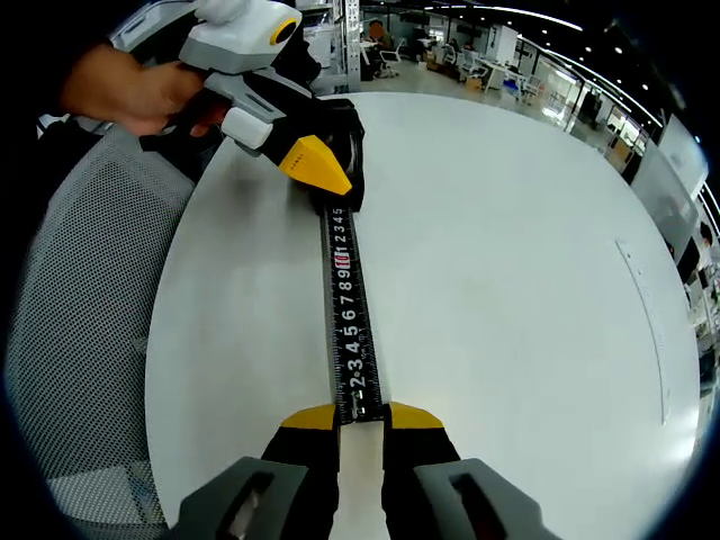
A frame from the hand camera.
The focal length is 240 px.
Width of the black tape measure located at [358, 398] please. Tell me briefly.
Best guess: 2.2 centimeters.
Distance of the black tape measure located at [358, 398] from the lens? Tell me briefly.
Estimated at 10.6 centimeters.
